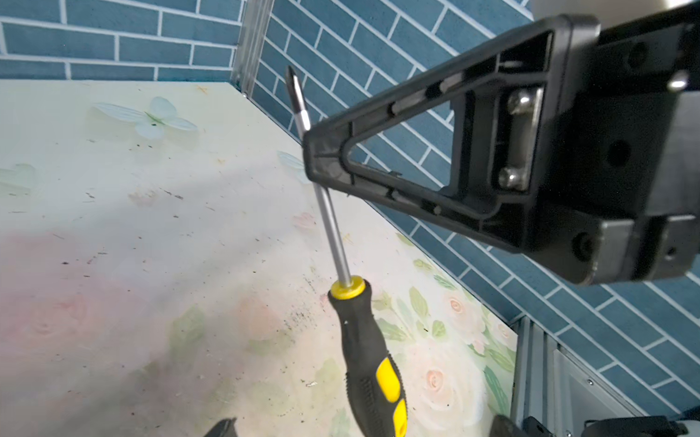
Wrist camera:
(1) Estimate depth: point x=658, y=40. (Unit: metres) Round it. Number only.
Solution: 0.08
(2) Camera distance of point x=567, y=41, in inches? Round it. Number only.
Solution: 3
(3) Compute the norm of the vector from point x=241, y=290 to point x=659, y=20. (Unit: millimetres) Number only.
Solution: 336
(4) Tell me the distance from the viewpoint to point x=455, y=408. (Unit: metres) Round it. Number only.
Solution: 0.35
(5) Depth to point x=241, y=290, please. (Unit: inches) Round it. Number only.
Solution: 13
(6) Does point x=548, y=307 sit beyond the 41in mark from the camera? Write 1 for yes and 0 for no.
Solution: 0
